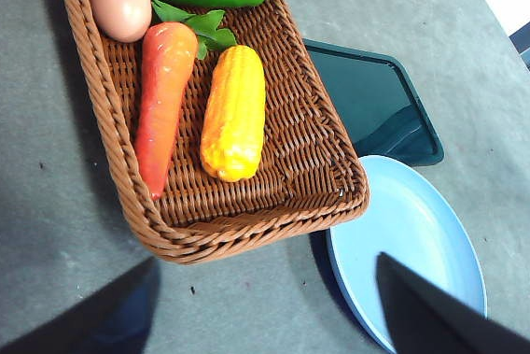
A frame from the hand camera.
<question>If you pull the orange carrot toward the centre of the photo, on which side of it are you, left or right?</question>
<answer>right</answer>
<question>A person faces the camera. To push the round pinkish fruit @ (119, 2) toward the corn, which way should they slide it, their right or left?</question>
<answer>left</answer>
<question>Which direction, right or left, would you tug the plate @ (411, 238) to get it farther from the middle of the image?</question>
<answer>right</answer>
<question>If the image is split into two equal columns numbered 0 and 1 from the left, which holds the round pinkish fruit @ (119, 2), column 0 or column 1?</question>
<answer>column 0</answer>
